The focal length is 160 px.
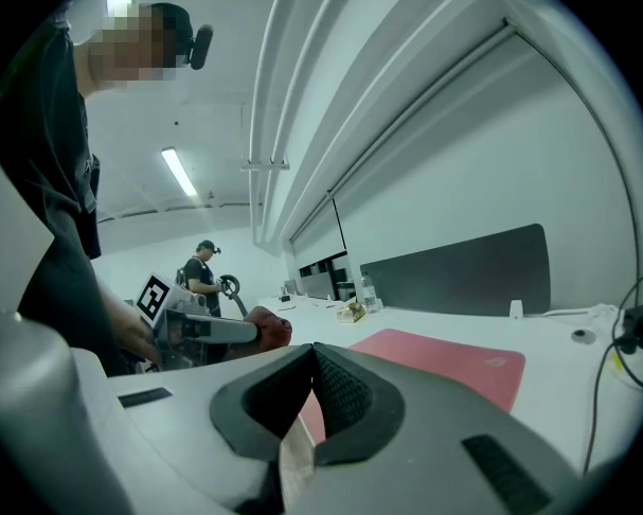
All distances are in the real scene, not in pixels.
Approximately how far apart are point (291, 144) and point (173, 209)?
372.7cm

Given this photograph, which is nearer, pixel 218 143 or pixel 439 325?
pixel 439 325

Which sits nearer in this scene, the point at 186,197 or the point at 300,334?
the point at 300,334

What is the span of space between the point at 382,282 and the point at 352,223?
29.07 inches

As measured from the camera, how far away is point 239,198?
369.7 centimetres

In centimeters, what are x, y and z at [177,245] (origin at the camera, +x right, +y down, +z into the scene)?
(-335.3, -31.6, 296.4)

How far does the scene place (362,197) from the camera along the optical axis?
1.193 meters

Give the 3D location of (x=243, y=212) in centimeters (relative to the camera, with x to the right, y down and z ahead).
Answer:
(-193.3, -113.1, 366.2)

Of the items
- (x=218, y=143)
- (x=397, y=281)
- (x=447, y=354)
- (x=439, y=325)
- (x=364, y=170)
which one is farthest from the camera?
(x=218, y=143)

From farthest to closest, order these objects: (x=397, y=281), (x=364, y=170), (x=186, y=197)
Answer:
(x=186, y=197) > (x=364, y=170) > (x=397, y=281)

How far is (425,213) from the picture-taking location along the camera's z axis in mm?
769

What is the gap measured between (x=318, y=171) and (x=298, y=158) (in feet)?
0.785

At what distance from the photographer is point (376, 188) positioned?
1.050 metres

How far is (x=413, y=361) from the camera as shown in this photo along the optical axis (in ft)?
1.042

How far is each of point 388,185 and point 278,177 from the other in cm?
108.9

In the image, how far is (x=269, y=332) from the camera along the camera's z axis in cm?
19.2

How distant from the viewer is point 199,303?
0.218m

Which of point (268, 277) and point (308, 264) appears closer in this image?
point (308, 264)

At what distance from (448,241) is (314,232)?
5.376ft

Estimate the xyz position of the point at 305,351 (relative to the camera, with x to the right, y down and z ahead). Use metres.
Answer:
(-0.010, 0.061, 0.095)

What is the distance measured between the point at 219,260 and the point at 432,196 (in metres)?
3.851

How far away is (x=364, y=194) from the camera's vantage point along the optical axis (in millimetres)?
1163

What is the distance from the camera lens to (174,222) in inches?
119.45
